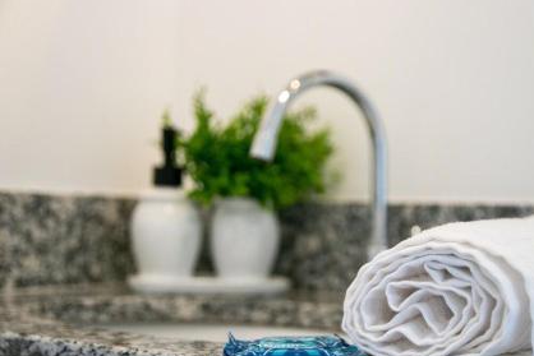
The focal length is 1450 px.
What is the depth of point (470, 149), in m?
1.395
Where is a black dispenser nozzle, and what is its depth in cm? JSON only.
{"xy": [169, 161], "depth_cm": 147.4}
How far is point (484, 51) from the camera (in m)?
1.385
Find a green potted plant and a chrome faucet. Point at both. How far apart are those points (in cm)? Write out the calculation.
Green potted plant: at (252, 181), depth ≈ 144.4 cm
Chrome faucet: at (373, 128), depth ≈ 138.0 cm
Difference in the image plane ≈ 12.8 cm
Depth difference = 144.4 − 138.0 = 6.4 cm
Total distance = √(difference in the image plane² + depth difference²) = √(12.8² + 6.4²) = 14.3 cm
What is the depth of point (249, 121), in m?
1.453
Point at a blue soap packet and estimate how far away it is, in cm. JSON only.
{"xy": [293, 351], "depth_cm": 99.2}
